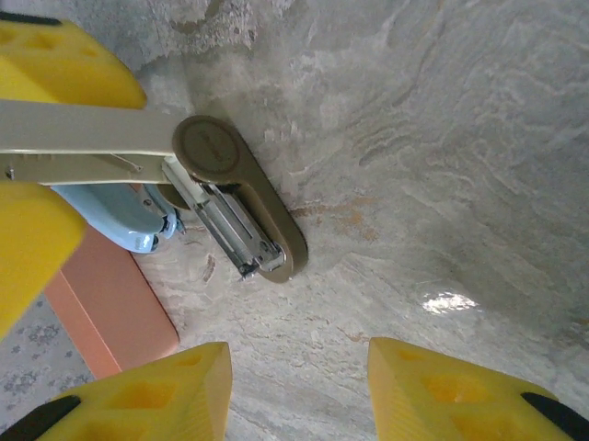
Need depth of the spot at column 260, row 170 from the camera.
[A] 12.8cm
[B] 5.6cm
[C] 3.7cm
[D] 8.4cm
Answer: A
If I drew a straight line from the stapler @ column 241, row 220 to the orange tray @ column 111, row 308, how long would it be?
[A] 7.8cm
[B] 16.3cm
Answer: B
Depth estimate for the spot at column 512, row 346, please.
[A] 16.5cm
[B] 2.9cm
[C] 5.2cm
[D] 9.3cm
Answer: D
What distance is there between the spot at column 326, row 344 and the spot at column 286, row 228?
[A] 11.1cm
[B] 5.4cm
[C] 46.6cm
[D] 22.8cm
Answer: B
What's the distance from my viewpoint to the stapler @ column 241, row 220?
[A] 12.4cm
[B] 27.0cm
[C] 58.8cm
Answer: A
